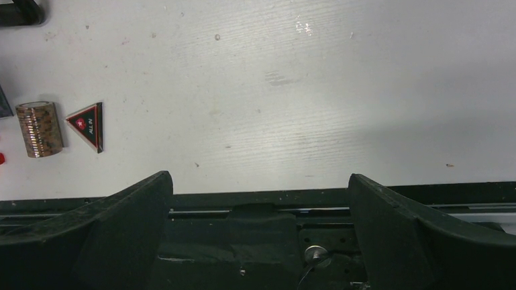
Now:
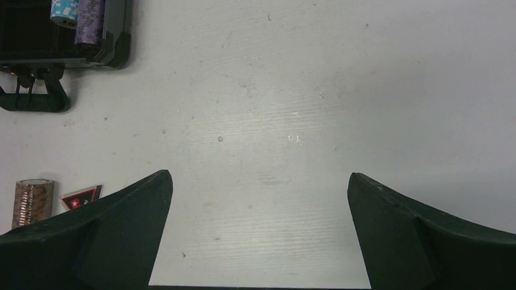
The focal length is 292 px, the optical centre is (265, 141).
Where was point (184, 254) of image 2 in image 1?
[197, 164]
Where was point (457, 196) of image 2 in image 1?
[500, 81]
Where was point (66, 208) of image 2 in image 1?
[73, 130]
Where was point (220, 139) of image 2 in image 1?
[217, 37]
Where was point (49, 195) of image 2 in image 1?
[53, 116]
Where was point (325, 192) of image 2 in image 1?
[341, 88]
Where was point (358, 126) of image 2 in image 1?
[382, 3]
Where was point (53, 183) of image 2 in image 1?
[53, 104]
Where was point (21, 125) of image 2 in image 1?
[2, 44]
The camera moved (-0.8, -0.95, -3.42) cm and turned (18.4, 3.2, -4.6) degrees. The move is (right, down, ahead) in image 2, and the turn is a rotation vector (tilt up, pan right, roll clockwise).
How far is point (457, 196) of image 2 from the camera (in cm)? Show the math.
Match in image 1: (500, 81)
Lens distortion: small
With the camera's turn undone = (500, 81) rotated by (-18.4, -3.2, 4.6) degrees = (474, 194)
Shift in x = 474 − 457 = 17 px
Pixels from centre = 474 − 265 = 209 px
Depth = (focal length × move right − pixels from centre × move ahead) ÷ shift = (292 × (-0.8) − 209 × (-3.42)) ÷ 17 = (-233.6 − (-714.78)) ÷ 17 = 481.18 ÷ 17 = 28.3 cm
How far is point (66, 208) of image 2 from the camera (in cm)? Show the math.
Match in image 1: (73, 130)
Lens distortion: small
With the camera's turn undone = (73, 130) rotated by (-18.4, -3.2, 4.6) degrees = (40, 210)
Shift in x = 40 − 66 = -26 px
Pixels from centre = 40 − 265 = -225 px
Depth = (focal length × move right − pixels from centre × move ahead) ÷ shift = (292 × (-0.8) − (-225) × (-3.42)) ÷ (-26) = (-233.6 − 769.5) ÷ (-26) = -1003.1 ÷ (-26) = 38.6 cm
